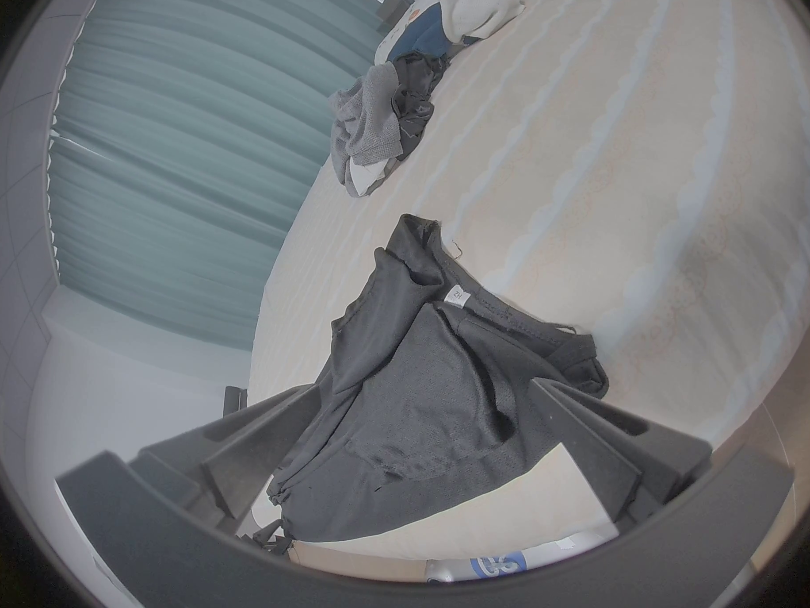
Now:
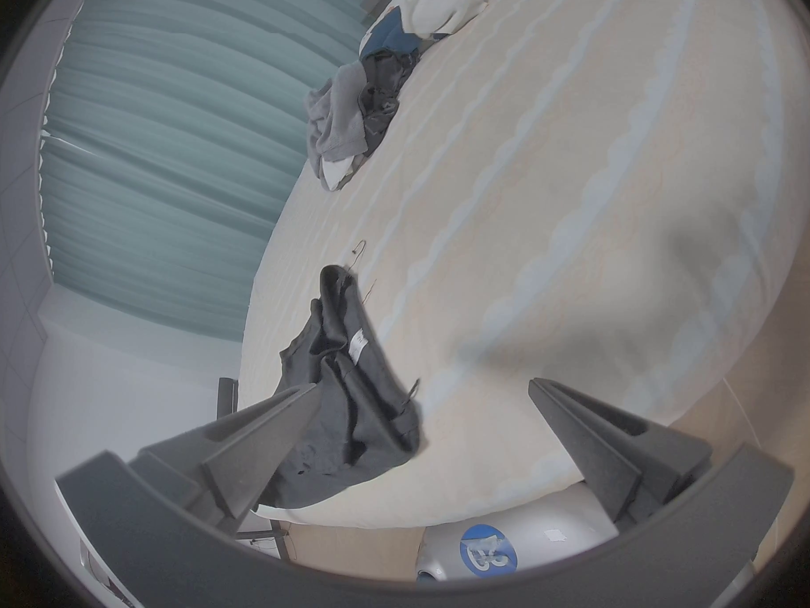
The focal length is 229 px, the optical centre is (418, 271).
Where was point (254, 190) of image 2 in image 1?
[265, 197]
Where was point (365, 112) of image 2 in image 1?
[399, 113]
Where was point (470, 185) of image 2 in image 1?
[547, 190]
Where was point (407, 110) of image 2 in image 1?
[445, 113]
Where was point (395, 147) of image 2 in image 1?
[437, 150]
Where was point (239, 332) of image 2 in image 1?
[248, 340]
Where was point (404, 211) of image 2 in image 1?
[463, 216]
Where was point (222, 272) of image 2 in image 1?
[231, 279]
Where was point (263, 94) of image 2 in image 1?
[275, 101]
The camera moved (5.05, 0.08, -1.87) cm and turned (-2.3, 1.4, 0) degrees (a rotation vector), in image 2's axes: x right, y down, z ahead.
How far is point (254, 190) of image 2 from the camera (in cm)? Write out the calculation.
Same point in image 1: (265, 197)
Lens distortion: too large to triangulate
Depth ≈ 135.3 cm
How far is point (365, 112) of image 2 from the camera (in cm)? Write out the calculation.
Same point in image 1: (399, 113)
Lens distortion: too large to triangulate
Depth ≈ 33.1 cm
